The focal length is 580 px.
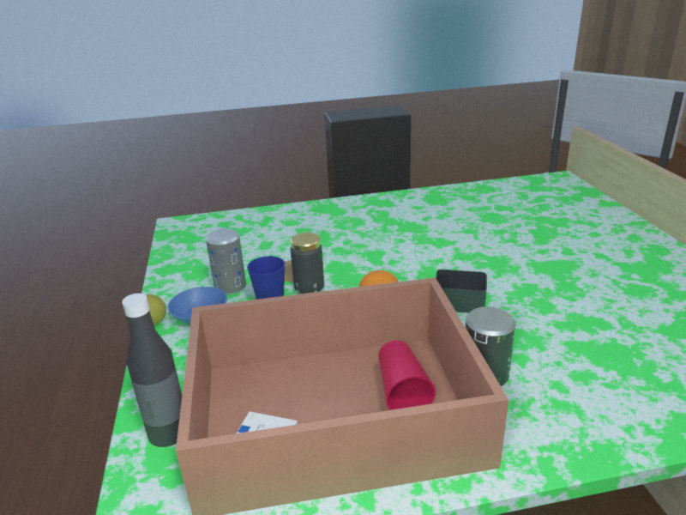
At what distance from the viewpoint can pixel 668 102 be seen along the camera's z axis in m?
1.917

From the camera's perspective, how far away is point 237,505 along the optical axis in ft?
2.356

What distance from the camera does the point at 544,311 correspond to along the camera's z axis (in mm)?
1077

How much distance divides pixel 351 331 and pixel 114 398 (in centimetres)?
126.5

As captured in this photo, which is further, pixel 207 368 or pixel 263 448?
pixel 207 368

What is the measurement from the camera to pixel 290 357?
982mm

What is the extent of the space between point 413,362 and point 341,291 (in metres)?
0.171

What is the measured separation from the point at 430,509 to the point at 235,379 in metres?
0.378

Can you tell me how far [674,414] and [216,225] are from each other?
3.497 ft

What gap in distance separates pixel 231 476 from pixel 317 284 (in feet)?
1.673

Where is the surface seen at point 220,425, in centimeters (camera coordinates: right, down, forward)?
(-18.0, 24.8, 85.3)

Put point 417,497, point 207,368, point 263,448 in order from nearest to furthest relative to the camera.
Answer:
point 263,448, point 417,497, point 207,368

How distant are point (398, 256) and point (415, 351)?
0.343m

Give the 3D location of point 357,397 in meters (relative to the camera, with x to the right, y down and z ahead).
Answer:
(0.022, 0.216, 0.891)

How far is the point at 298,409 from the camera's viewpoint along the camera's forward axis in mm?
874

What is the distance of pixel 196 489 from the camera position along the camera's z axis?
27.32 inches

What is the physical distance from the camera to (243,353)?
962mm

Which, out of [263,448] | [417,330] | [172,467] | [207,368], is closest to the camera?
[263,448]

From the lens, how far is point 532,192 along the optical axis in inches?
61.55

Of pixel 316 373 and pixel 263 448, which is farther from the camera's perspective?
pixel 316 373

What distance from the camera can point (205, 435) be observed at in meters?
0.811

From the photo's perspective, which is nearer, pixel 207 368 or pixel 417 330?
pixel 207 368

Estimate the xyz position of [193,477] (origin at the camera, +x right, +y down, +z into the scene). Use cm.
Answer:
(-17.7, 26.0, 68.4)
